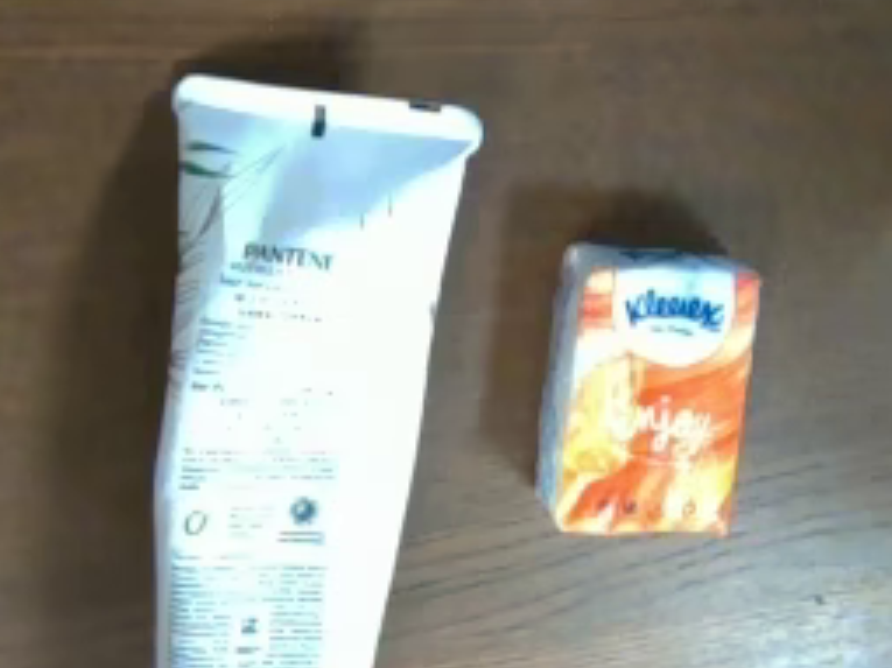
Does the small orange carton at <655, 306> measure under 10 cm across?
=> Yep
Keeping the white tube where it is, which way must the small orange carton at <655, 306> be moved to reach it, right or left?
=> Left
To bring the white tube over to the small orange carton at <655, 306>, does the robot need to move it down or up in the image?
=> Down
